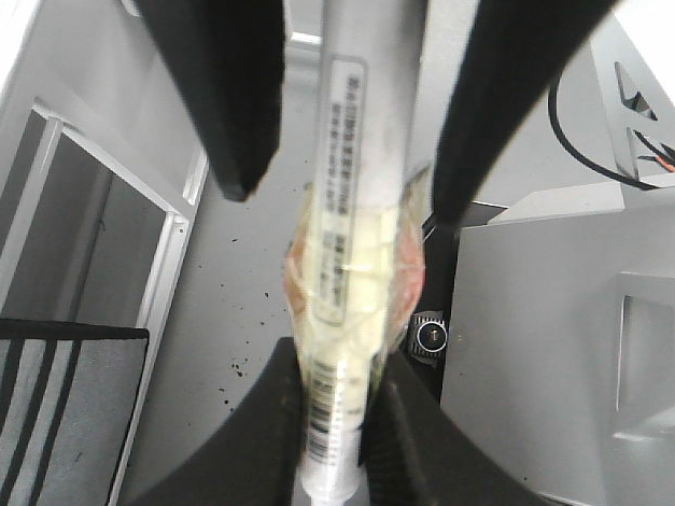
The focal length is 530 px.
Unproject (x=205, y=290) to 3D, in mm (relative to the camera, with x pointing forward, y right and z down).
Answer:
(1017, -252, 70)

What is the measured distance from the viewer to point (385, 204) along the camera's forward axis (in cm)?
8.0

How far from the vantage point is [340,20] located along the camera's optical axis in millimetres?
69

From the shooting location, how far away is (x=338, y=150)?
7.6cm

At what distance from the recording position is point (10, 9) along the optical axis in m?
0.24

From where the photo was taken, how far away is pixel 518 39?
6.0cm

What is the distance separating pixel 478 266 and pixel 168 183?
464 mm

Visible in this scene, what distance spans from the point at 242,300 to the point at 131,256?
9.38 inches

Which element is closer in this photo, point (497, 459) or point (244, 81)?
point (244, 81)

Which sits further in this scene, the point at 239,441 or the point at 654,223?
the point at 654,223

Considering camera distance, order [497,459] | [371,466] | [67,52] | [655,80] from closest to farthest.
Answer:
[371,466], [655,80], [67,52], [497,459]

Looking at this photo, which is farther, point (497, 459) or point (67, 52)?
point (497, 459)

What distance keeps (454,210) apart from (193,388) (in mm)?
977

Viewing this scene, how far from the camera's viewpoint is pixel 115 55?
41.4 centimetres

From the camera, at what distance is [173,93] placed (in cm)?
54.3

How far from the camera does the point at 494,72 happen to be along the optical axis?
0.06 m

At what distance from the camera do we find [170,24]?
66mm

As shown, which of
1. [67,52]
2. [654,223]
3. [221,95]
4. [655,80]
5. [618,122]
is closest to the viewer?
[221,95]

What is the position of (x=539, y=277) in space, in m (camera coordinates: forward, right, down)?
(0.635, 0.240, 0.028)

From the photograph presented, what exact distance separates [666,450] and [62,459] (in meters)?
0.48

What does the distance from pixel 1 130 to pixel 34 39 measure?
1.90 inches

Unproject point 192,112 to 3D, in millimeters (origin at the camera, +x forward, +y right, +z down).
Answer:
(77, -21, -21)

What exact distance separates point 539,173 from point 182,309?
757 millimetres
